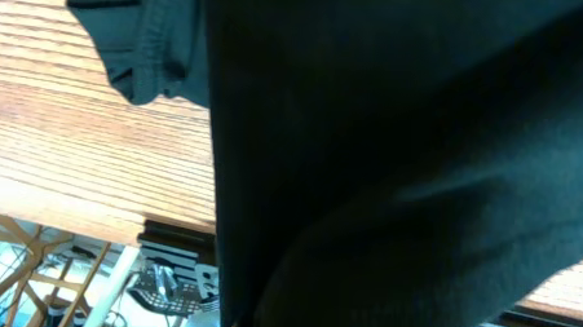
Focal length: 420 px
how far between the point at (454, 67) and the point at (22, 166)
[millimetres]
Best guess: 310 millimetres.
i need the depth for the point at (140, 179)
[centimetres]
Approximately 29.2 centimetres.
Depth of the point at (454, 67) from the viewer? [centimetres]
About 16.6 centimetres from the camera.
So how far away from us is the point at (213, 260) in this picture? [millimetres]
It's 308 millimetres away.
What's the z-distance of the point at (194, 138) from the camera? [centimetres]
About 24.8 centimetres.
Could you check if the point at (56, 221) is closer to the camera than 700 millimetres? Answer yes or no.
yes
